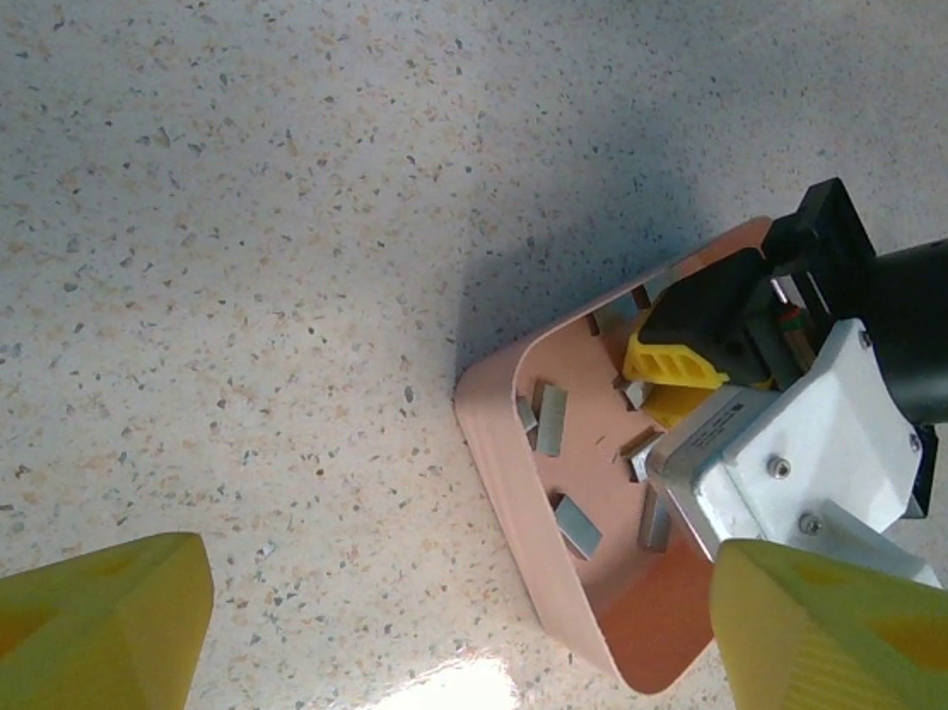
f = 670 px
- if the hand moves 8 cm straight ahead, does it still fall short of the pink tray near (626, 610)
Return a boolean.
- true
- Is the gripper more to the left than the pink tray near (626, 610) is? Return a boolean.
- true
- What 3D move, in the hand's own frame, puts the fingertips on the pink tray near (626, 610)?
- right: 6.8 cm, down: 15.0 cm, forward: 12.0 cm
